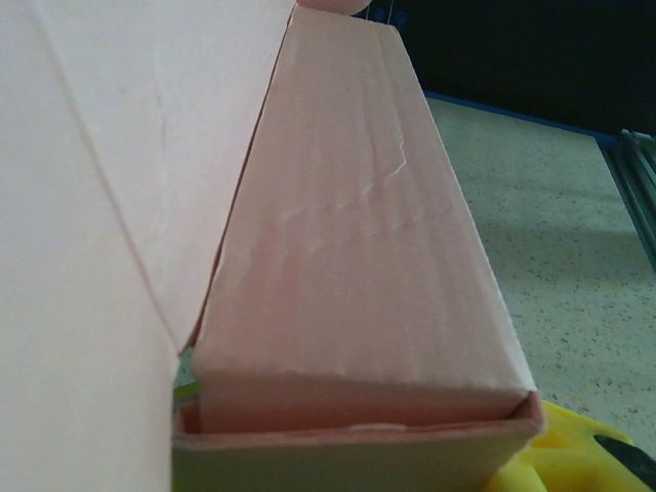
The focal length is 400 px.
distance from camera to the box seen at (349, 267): 0.06 m
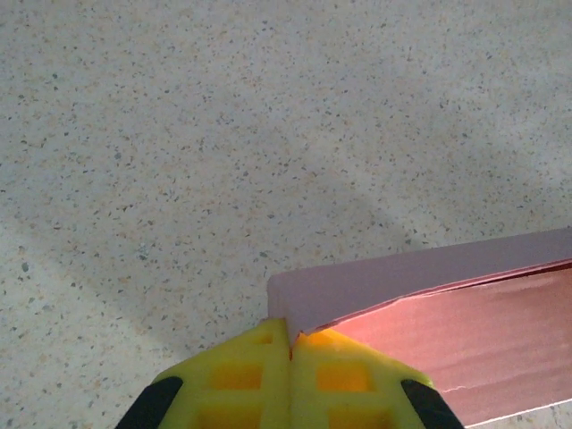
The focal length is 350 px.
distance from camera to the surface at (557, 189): 0.27 m
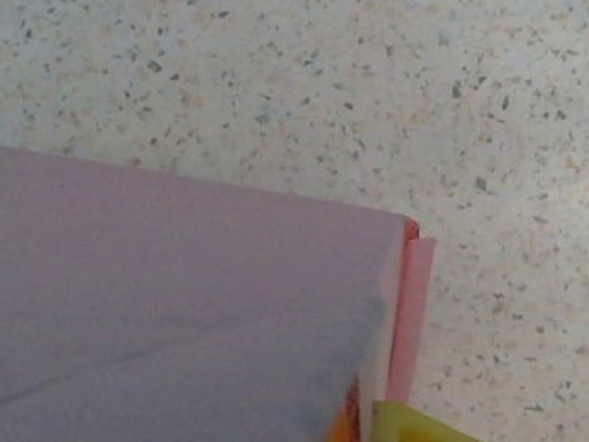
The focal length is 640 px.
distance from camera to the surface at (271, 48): 0.21 m
